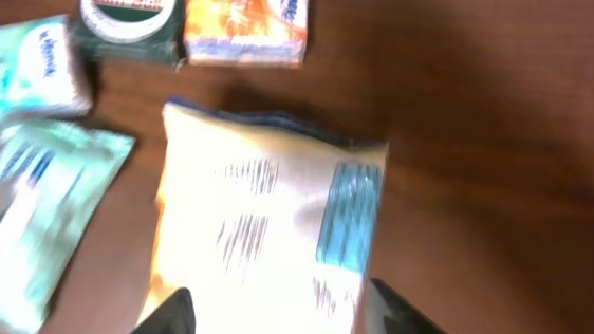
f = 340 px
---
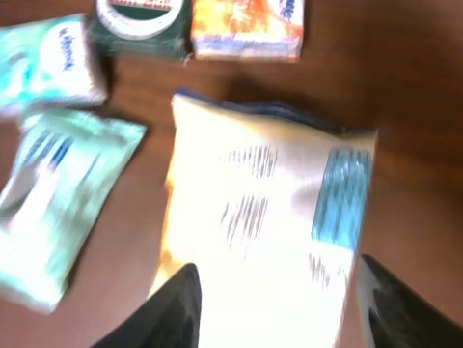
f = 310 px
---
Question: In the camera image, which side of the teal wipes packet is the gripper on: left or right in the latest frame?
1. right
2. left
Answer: 1. right

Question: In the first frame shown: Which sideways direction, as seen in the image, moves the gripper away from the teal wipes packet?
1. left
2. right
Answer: 2. right

